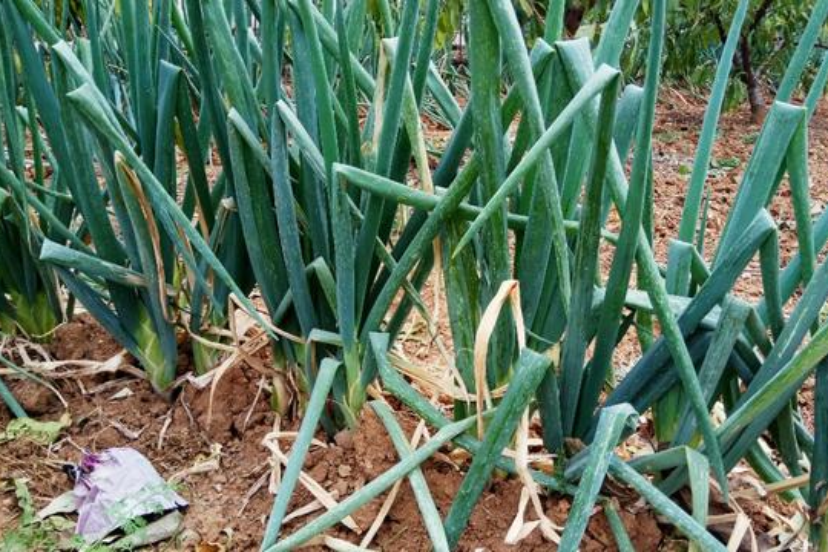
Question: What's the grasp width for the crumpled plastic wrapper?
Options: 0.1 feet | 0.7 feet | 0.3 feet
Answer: 0.3 feet

